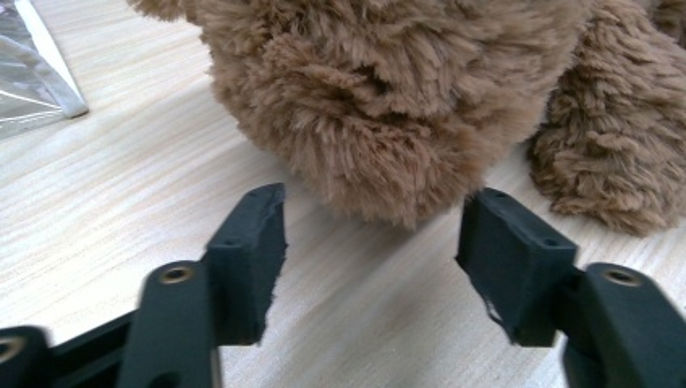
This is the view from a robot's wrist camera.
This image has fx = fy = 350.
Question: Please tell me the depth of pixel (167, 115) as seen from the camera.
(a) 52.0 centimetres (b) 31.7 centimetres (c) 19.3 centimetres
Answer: (c)

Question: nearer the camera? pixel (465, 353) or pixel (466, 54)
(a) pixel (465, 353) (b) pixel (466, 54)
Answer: (b)

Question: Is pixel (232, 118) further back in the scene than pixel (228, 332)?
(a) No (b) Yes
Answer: (b)

